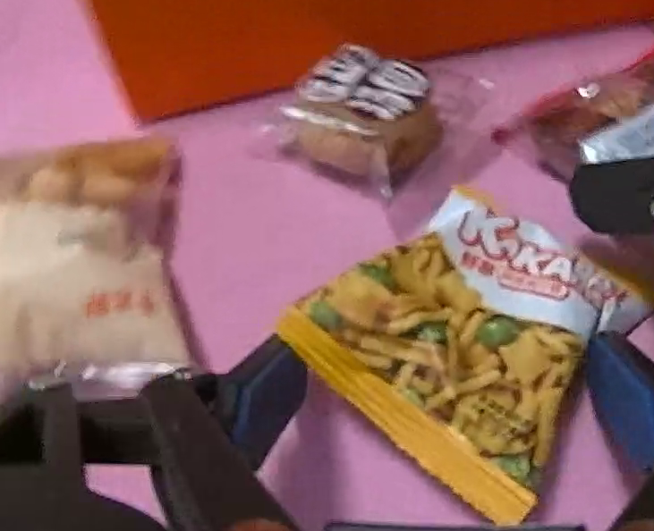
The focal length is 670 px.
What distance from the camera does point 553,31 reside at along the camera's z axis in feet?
0.781

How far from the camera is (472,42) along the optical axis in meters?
0.237

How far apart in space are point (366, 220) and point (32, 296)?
10.2 centimetres

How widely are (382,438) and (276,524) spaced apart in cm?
9.8

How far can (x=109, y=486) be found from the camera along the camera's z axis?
0.165m

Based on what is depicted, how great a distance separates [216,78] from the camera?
23.6cm

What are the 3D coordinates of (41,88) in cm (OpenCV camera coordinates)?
(-13.4, -7.5, 27.8)

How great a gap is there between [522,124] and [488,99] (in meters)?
0.020

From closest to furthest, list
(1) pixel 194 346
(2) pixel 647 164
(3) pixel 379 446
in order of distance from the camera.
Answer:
1. (2) pixel 647 164
2. (3) pixel 379 446
3. (1) pixel 194 346

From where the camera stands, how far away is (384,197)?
8.21 inches

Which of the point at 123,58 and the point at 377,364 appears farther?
the point at 123,58

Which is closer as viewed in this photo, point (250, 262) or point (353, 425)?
point (353, 425)

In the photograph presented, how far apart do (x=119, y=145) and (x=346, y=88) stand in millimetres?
78

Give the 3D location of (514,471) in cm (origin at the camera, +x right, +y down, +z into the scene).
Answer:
(3.6, 4.3, 12.7)

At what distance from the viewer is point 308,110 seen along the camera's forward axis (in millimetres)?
204

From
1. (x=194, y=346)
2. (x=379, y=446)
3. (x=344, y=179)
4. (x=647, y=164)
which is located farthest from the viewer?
(x=344, y=179)

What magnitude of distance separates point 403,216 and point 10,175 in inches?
4.80

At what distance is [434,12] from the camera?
0.224m

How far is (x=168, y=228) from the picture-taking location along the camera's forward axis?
0.709 ft

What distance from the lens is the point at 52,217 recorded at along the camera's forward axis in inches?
6.70

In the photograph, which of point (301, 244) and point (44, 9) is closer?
point (301, 244)

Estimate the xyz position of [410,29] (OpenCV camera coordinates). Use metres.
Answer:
(0.029, -0.085, 0.230)

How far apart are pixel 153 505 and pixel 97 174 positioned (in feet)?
0.316
